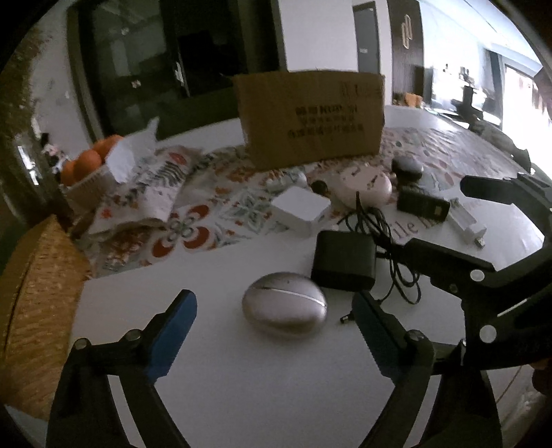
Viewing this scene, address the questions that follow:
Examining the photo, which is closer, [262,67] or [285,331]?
[285,331]

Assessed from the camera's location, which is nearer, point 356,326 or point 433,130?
point 356,326

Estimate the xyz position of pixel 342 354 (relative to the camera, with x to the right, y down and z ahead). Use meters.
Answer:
(0.049, 0.086, 0.130)

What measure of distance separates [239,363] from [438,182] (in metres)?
0.373

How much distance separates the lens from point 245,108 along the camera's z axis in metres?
0.247

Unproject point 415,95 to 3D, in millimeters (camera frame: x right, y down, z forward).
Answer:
(1769, -1732, 1759)

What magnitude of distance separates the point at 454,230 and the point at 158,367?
30.5 centimetres

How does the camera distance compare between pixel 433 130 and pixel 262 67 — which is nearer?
pixel 433 130

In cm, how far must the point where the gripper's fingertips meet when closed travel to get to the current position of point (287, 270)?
6.0

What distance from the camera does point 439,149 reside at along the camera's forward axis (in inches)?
14.17

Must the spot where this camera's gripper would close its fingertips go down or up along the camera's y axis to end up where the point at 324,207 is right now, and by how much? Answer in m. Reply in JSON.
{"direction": "up", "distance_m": 0.062}

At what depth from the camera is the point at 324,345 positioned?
0.449ft

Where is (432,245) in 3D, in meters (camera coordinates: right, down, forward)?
(0.076, 0.005, 0.081)

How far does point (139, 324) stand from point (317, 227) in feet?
0.670

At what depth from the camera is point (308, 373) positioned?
12.4 centimetres

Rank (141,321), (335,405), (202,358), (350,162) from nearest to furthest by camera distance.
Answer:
(335,405) → (202,358) → (141,321) → (350,162)

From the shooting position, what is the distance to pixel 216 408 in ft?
0.356

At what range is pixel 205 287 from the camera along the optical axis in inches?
7.29

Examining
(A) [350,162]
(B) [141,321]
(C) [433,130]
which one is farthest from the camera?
(C) [433,130]

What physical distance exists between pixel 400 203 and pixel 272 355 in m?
0.215

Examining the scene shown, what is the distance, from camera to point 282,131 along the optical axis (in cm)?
27.7

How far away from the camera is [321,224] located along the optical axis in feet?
0.717

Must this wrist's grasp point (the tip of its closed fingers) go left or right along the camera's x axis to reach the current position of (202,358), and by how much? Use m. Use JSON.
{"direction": "left", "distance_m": 0.055}

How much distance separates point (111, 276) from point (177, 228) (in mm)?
110

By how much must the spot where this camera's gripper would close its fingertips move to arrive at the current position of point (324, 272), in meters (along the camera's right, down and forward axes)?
(0.038, -0.006, 0.024)

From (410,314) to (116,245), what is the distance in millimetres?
360

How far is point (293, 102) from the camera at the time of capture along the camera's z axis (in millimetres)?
249
